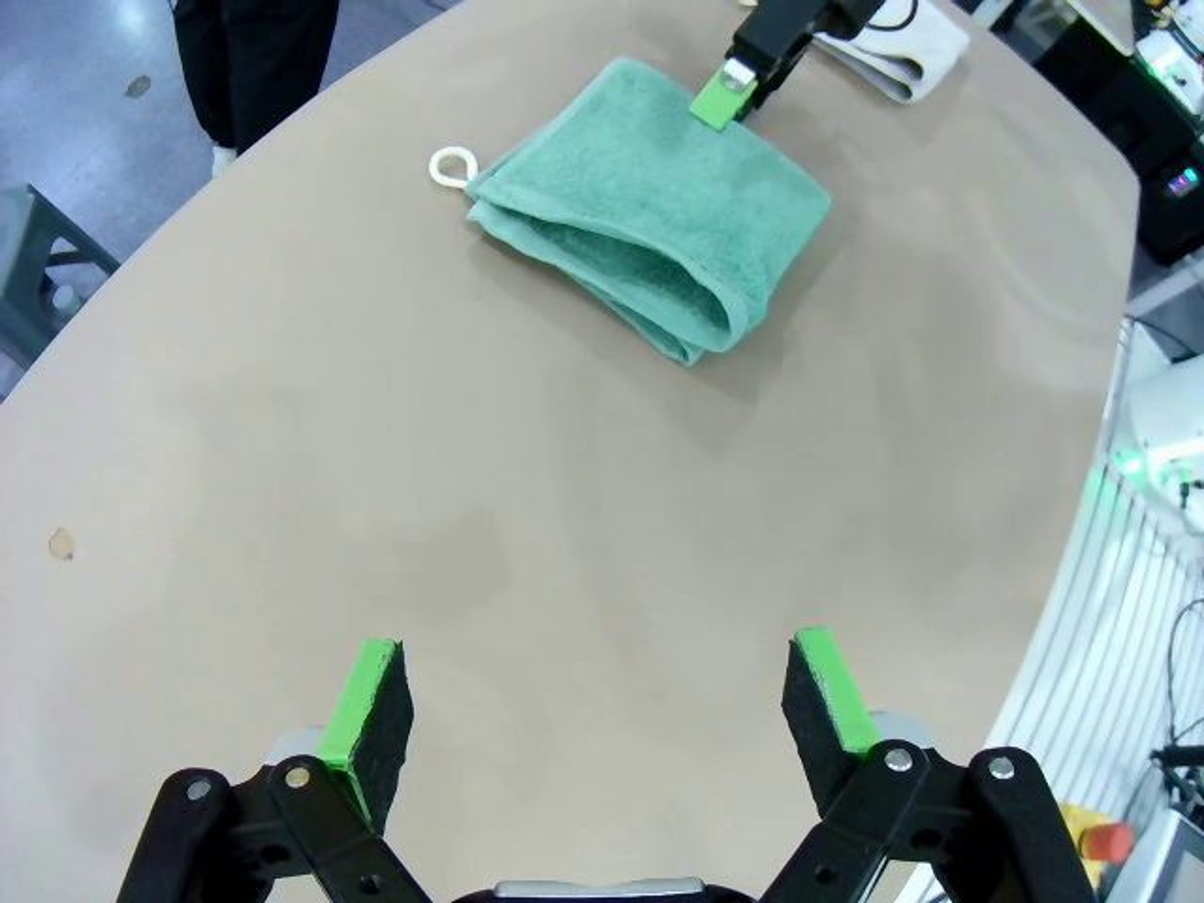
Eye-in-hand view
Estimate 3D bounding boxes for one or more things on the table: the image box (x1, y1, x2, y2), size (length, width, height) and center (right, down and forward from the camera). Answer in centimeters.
1. green towel: [467, 58, 830, 363], [17.7, 17.6, 2.6], [3.7, -15.8, 39.5] cm

